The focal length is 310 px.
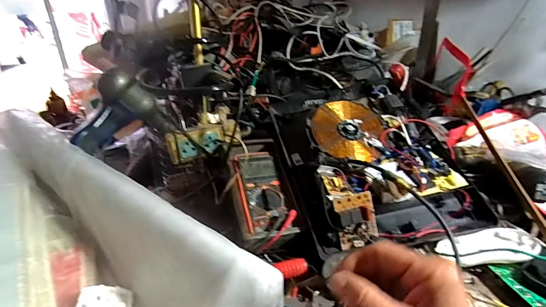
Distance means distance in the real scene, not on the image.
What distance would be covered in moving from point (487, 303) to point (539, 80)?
640 mm

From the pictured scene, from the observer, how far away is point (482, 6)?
76.7cm

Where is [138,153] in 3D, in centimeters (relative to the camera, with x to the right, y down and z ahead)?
(-74.0, -0.1, 168.0)

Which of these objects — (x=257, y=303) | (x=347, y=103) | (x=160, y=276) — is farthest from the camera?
(x=347, y=103)

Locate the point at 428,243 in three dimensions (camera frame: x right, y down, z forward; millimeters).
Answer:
(226, 131, 446)

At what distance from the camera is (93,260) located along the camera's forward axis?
1.261ft

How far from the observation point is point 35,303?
0.309m

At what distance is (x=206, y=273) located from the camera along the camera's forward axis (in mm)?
307

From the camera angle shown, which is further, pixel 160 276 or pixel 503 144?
pixel 503 144

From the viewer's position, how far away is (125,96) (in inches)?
19.52

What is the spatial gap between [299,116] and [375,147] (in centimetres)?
16.5

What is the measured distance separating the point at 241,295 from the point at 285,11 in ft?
3.045

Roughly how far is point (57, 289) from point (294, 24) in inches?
35.13

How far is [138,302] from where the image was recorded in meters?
0.344

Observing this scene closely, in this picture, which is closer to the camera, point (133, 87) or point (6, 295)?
point (6, 295)

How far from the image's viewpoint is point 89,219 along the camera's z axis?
0.393 meters

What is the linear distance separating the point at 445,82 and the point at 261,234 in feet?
2.164

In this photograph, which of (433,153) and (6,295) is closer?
(6,295)

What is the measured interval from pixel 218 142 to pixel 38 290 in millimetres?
334

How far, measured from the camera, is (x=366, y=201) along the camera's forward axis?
451 mm

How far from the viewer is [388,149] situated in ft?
1.803

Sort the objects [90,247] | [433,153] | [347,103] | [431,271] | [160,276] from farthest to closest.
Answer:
1. [347,103]
2. [433,153]
3. [90,247]
4. [160,276]
5. [431,271]

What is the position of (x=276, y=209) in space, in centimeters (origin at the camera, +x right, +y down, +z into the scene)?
(0.6, 8.9, 49.0)
